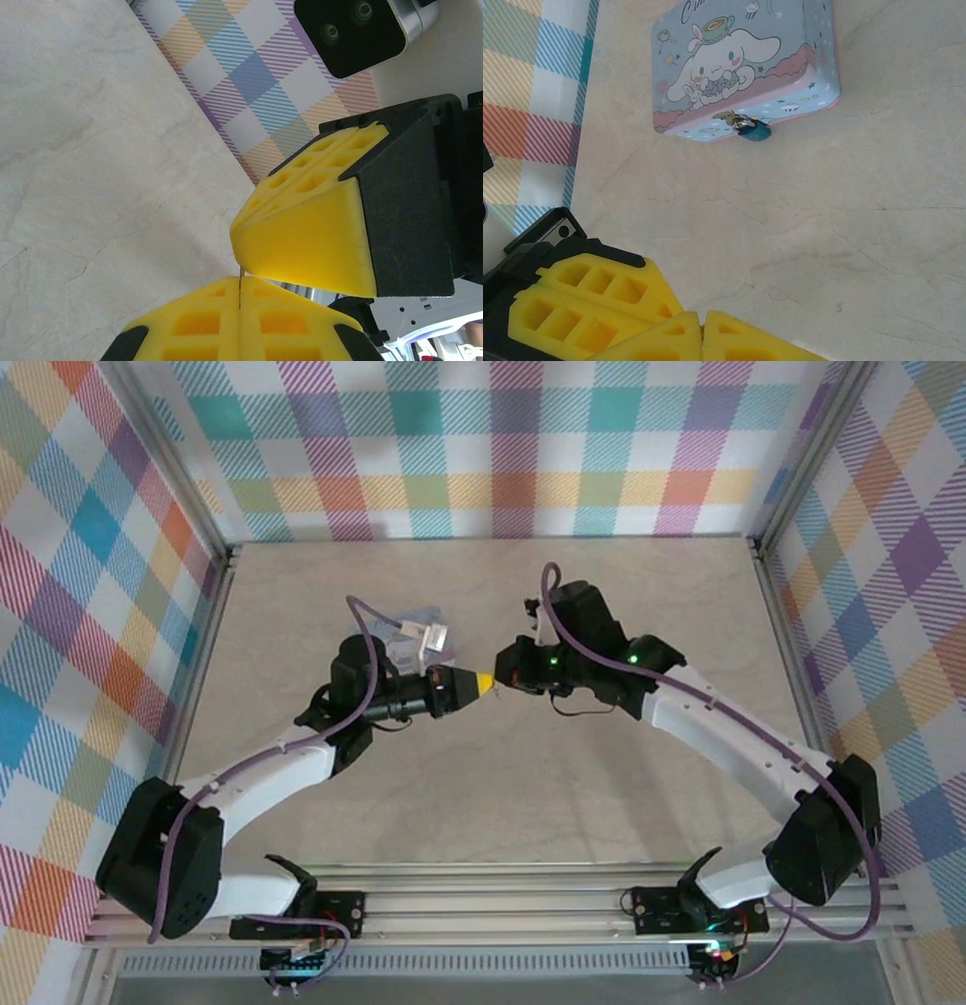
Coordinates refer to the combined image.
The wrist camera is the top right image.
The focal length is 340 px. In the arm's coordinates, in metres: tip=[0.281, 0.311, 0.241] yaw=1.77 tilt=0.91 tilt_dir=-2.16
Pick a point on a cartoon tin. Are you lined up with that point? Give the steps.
Cartoon tin: pixel (743, 60)
Going straight down, the gripper lands at: (898, 277)
Gap right in the picture ≈ -0.082 m
Gap up in the picture ≈ 0.182 m
Picture right, in the arm's axes = (cos(yaw), sin(yaw)) = (cos(1.77), sin(1.77)) = (-0.198, 0.980)
Picture up, in the arm's axes = (-sin(yaw), cos(yaw)) = (-0.980, -0.198)
Move = gap right × picture right + gap up × picture up = -0.082 × (-0.198, 0.980) + 0.182 × (-0.980, -0.198) = (-0.162, -0.116) m
Target = tip + move = (0.281, 0.311) + (-0.162, -0.116) = (0.119, 0.195) m
Length of the move = √((-0.162)² + (-0.116)²) = 0.199 m
Lined up (within 0.02 m)? 0.199 ≥ 0.02, so no
